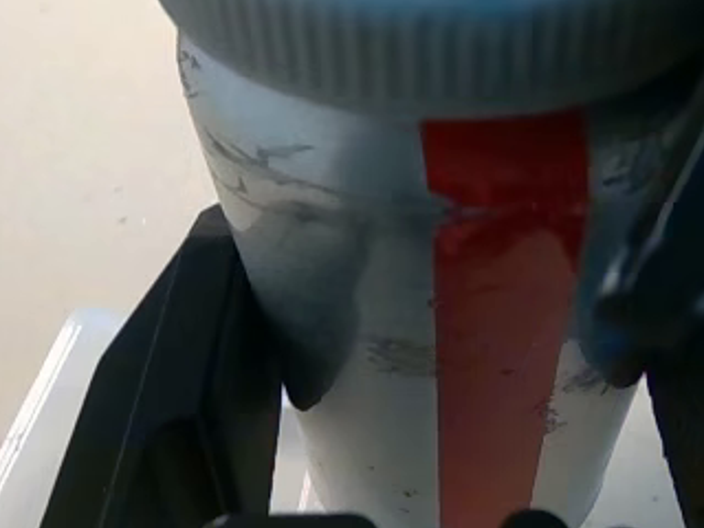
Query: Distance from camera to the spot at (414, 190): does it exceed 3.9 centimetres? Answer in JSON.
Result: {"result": true}
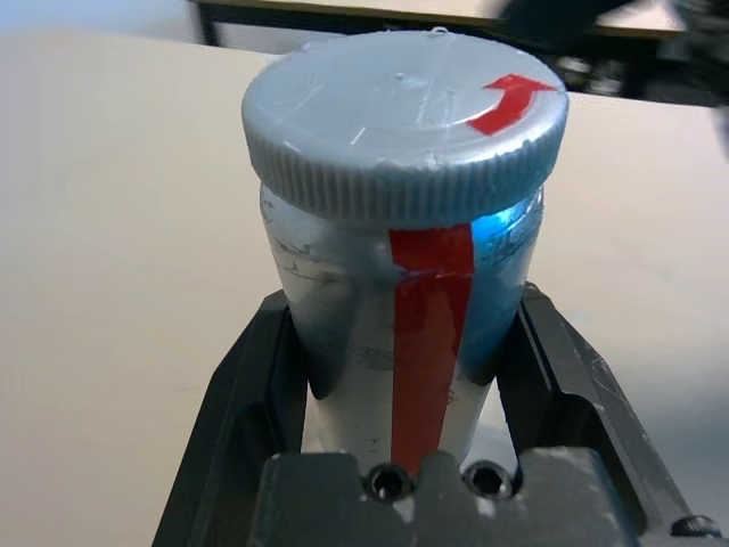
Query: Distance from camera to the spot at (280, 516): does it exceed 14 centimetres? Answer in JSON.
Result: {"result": false}
